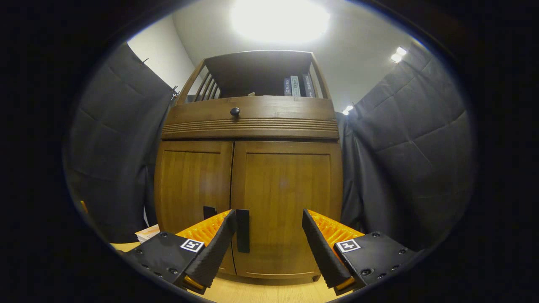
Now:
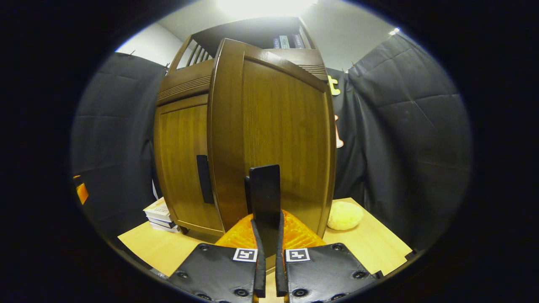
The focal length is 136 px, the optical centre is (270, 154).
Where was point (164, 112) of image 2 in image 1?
[168, 149]
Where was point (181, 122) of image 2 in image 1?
[187, 166]
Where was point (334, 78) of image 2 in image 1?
hidden
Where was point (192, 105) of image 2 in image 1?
[200, 151]
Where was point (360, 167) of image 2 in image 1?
[356, 210]
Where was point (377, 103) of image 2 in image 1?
[375, 147]
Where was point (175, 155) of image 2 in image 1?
[177, 198]
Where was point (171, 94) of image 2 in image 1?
[178, 131]
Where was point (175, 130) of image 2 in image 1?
[179, 172]
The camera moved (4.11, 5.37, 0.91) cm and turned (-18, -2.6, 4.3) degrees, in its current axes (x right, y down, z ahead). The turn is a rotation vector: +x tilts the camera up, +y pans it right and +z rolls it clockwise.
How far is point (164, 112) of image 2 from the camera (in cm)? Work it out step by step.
In image 1: (168, 149)
Lens distortion: too large to triangulate
Depth ≈ 31.6 cm
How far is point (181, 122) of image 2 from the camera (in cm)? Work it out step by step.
In image 1: (187, 166)
Lens distortion: too large to triangulate
Depth ≈ 31.6 cm
